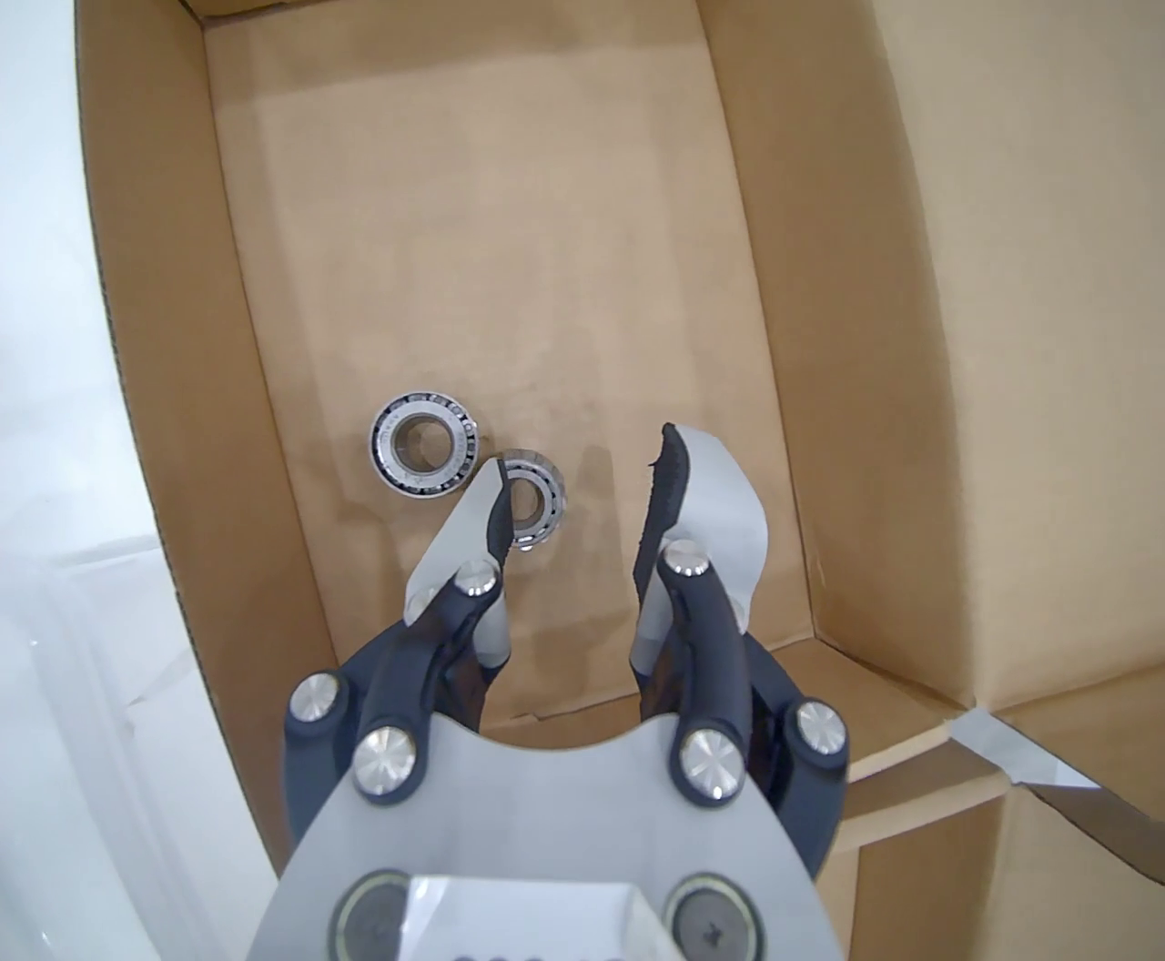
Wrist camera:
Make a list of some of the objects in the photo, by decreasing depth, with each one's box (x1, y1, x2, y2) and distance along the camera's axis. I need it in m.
metal roller bearing: [501, 449, 566, 551], 0.153 m
metal roller bearing: [370, 391, 479, 498], 0.151 m
brown cardboard box: [78, 0, 1165, 863], 0.119 m

